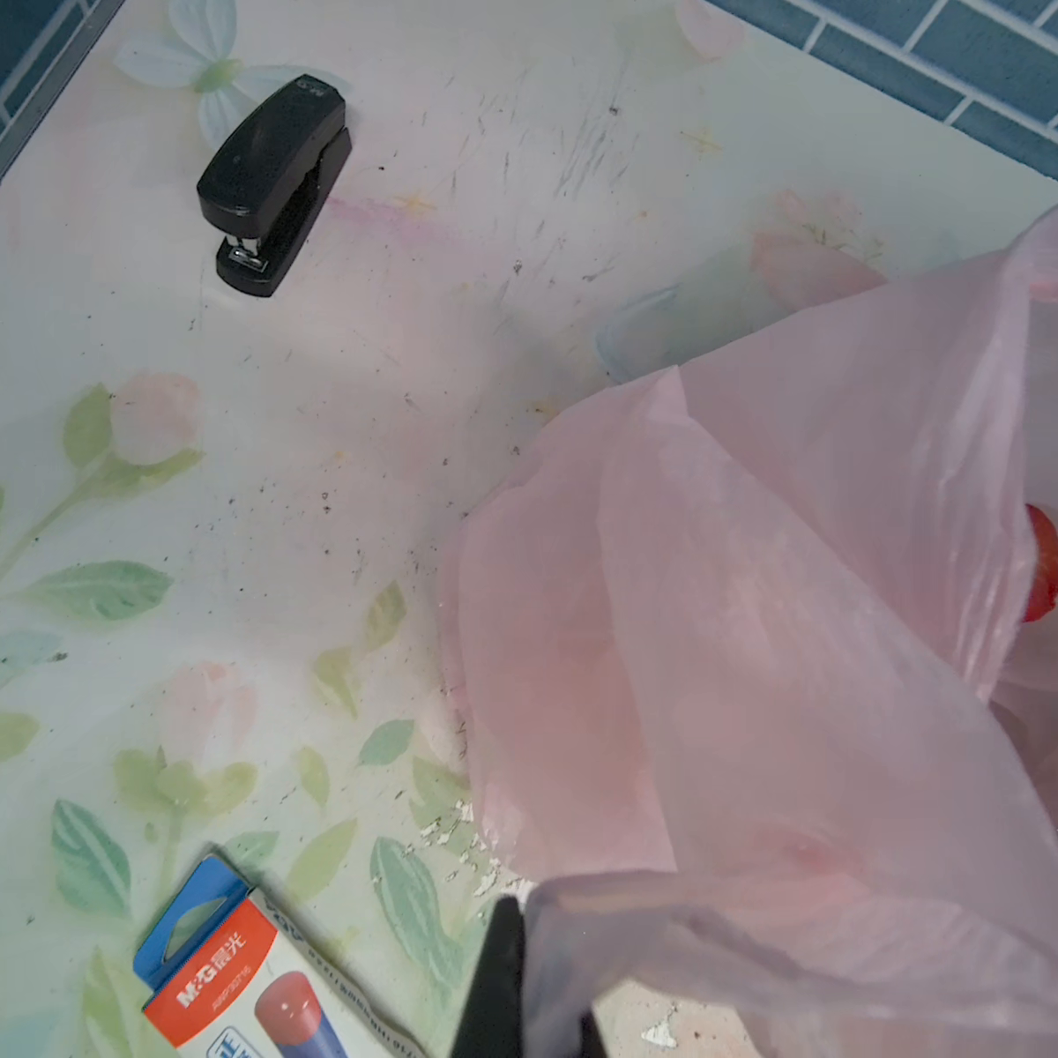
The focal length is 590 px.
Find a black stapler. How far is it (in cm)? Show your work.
Pixel: (264, 185)
Edges: (218, 273), (320, 80)
Apparent size = √((320 - 218)² + (273 - 80)²) = 218 px
Actual size ≈ 10.5 cm
Depth = focal length · actual size / apparent size = 590 · 10.5 / 218 = 28.4 cm
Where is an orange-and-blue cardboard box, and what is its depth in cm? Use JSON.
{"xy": [252, 997], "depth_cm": 22.3}
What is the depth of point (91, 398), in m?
0.28
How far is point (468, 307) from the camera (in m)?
0.33
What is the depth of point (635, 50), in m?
0.40
